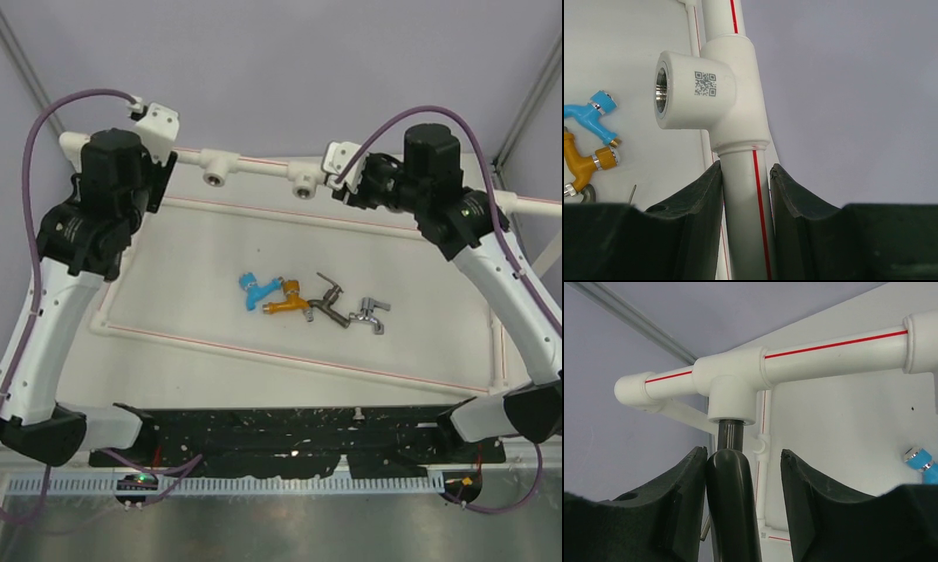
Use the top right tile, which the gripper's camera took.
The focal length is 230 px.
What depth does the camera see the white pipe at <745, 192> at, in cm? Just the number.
11.9
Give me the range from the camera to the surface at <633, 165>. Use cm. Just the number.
43.7
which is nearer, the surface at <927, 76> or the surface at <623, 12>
surface at <927, 76>
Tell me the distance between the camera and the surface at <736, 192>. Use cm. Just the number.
12.0
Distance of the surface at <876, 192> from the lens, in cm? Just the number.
50.4
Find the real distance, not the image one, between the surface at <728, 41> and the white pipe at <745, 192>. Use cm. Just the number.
8.2
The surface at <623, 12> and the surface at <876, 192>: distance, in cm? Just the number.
67.9
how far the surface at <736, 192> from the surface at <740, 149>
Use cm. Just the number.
2.2
